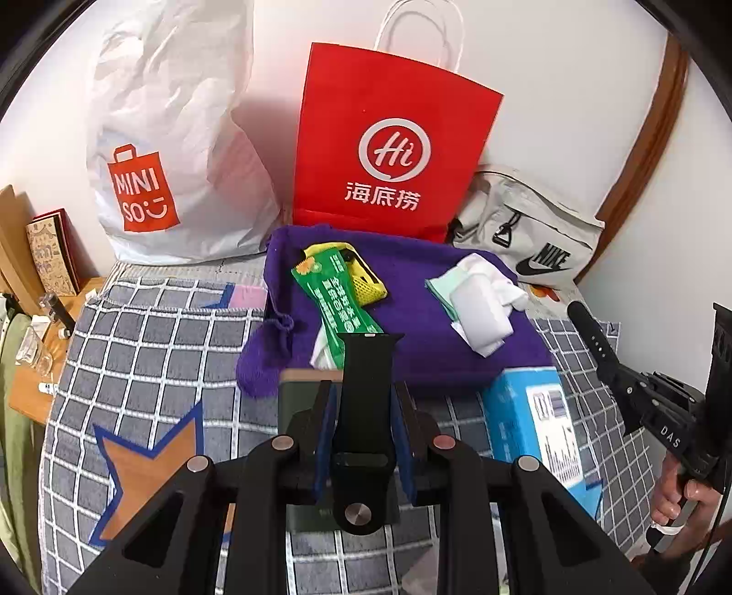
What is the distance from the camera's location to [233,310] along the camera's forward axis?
0.949 ft

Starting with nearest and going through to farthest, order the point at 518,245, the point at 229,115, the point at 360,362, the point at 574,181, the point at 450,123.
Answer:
the point at 360,362
the point at 229,115
the point at 450,123
the point at 518,245
the point at 574,181

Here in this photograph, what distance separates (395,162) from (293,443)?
12.57 inches

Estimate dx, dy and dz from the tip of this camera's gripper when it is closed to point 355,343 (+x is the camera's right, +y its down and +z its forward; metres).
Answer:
(-0.003, -0.023, 0.000)

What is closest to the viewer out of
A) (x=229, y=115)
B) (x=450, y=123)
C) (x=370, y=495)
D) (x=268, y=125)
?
(x=370, y=495)

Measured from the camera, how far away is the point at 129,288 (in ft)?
0.863

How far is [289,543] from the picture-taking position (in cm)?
16.7

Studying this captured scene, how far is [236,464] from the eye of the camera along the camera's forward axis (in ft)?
0.240

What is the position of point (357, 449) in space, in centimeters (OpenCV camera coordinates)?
(-0.1, 5.0, 10.0)

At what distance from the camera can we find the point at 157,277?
0.286m

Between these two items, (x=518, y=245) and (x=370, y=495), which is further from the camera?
(x=518, y=245)

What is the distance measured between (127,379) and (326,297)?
23.1 centimetres

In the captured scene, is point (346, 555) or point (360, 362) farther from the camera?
point (346, 555)

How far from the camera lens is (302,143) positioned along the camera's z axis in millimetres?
273

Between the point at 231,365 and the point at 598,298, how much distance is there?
82.6 cm

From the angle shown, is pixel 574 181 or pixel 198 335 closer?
pixel 198 335

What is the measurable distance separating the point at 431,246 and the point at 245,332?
0.274m

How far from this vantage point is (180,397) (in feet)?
0.718

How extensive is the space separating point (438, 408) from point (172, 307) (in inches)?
12.34

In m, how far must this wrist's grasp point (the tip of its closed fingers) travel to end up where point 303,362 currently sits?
0.147

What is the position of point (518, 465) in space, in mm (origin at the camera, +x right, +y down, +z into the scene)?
(46, 43, 65)

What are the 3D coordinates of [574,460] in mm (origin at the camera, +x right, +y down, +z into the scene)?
(217, 145, 197)

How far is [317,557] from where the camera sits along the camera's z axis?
0.537ft

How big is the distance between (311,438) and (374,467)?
0.030 meters

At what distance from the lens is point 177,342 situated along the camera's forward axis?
25.0 cm

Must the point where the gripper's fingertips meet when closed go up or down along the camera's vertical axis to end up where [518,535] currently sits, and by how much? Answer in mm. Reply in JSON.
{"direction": "down", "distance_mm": 21}

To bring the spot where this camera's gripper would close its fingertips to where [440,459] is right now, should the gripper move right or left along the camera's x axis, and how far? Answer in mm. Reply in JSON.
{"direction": "right", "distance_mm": 23}
